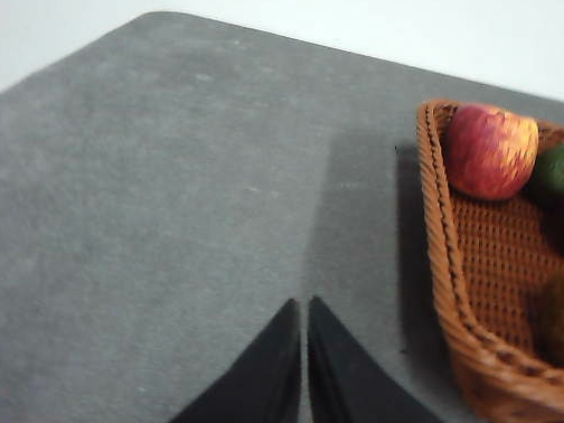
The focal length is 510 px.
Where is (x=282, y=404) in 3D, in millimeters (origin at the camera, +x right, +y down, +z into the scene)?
(0, 34, 91)

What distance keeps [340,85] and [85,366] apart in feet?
1.465

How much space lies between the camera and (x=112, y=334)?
0.251 metres

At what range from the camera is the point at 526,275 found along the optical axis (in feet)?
1.086

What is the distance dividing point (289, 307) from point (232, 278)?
18.3 cm

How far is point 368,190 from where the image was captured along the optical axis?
40.2 centimetres

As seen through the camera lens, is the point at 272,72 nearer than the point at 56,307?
No

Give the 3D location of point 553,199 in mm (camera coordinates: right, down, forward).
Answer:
(208, -9, 383)

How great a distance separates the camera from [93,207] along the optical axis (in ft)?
1.069

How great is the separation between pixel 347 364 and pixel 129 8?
2.380 ft

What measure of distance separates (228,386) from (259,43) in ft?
2.084

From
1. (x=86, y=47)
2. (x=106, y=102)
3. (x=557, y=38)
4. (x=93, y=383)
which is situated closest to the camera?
(x=93, y=383)

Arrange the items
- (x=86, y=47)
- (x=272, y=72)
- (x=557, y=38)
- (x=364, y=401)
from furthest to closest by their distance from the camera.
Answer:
(x=557, y=38) → (x=272, y=72) → (x=86, y=47) → (x=364, y=401)

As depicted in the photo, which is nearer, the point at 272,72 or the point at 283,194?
the point at 283,194

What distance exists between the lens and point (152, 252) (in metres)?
0.302

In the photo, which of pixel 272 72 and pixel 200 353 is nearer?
pixel 200 353

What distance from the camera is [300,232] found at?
1.124ft

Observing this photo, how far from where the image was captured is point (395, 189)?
411mm

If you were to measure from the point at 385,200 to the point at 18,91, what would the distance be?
31.7 centimetres

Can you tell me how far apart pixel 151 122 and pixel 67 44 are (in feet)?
1.344

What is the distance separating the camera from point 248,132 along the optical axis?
1.463 ft

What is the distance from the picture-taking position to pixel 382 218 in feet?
1.220

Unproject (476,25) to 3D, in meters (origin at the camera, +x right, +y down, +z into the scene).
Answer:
(0.259, -0.249, 0.661)
